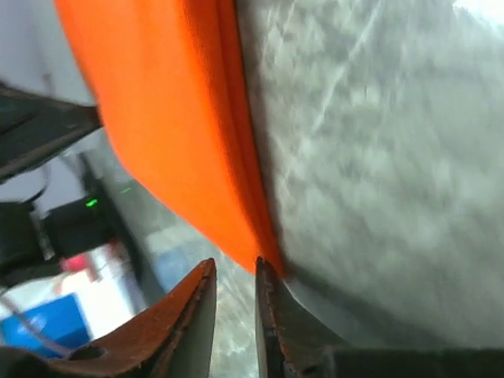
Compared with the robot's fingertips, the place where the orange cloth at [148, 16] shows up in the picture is higher.
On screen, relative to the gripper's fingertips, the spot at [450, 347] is lower.
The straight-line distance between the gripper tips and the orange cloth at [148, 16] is 83 millimetres.
